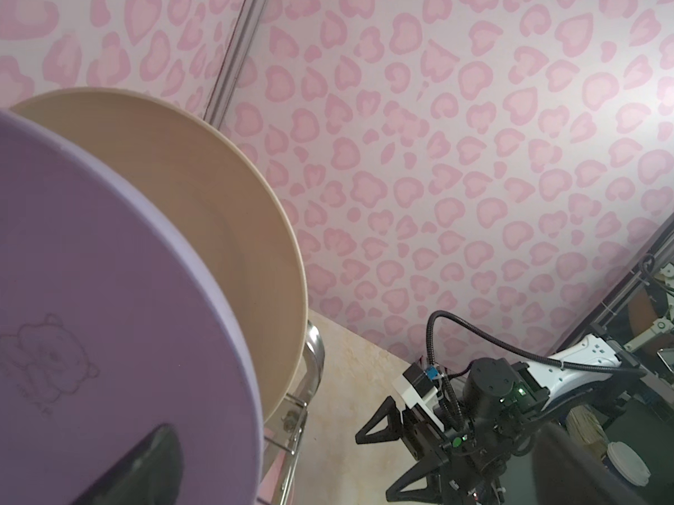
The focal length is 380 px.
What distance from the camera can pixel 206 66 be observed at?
0.727 metres

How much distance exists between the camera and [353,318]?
1052mm

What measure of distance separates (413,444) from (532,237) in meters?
0.558

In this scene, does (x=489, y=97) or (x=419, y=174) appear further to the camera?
(x=419, y=174)

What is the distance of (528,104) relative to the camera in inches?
30.33

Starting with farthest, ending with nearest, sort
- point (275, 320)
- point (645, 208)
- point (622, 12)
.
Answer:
point (645, 208) → point (622, 12) → point (275, 320)

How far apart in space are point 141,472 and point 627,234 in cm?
106.5

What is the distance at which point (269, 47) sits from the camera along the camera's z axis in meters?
0.784

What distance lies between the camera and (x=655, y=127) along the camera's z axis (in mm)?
754

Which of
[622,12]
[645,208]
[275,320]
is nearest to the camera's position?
[275,320]

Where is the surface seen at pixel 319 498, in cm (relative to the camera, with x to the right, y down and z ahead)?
(-2.5, 36.0, 61.4)

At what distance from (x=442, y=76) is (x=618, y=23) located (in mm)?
346

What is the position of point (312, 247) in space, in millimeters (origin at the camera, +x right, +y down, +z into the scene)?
(-63, -14, 978)

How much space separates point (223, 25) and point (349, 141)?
0.329 m

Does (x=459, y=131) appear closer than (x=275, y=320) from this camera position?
No

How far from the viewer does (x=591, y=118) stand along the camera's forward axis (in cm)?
76.5

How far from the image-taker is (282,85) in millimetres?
815

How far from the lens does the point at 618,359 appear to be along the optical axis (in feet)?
2.146

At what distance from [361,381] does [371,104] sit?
572 millimetres

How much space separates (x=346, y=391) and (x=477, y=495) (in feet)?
1.019

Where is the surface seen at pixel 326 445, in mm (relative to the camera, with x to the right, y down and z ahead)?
(-18, 318, 688)

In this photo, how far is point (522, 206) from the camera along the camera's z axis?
86.2 cm

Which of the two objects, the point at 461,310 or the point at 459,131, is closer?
the point at 459,131
